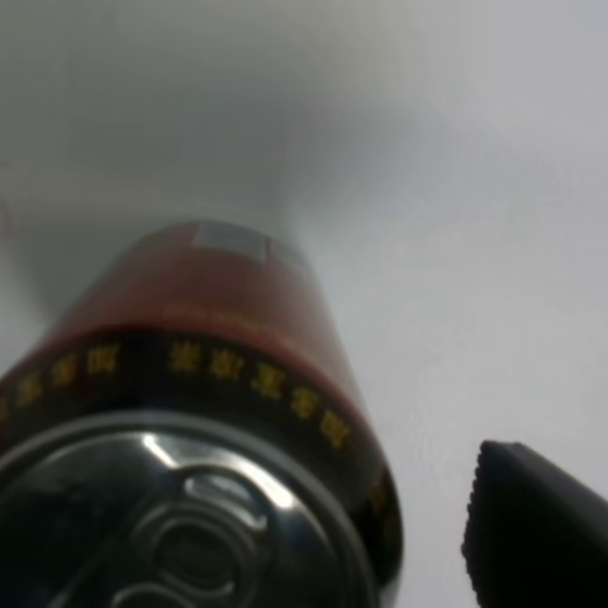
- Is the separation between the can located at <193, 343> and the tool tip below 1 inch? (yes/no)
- no
